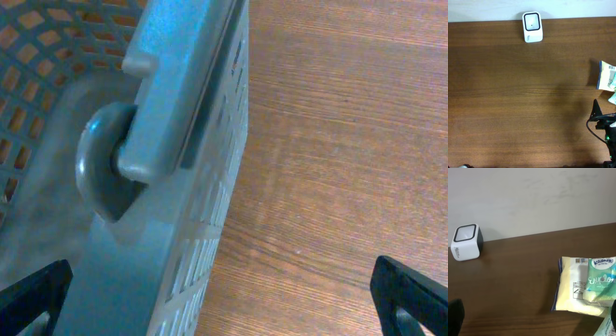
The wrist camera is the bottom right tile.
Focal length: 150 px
From the fingertips, how far forward (along the gripper axis) is the yellow-and-white packet @ (x=575, y=285)?
roughly 134 mm
From the fingertips, how far forward (along the gripper axis) is the green tissue pack @ (x=604, y=280)?
roughly 114 mm
The yellow-and-white packet @ (x=575, y=285): left or right of the hand?
right
How much left-right adjustment before the fingers are lined up with the green tissue pack @ (x=604, y=280)?
100 mm to the right
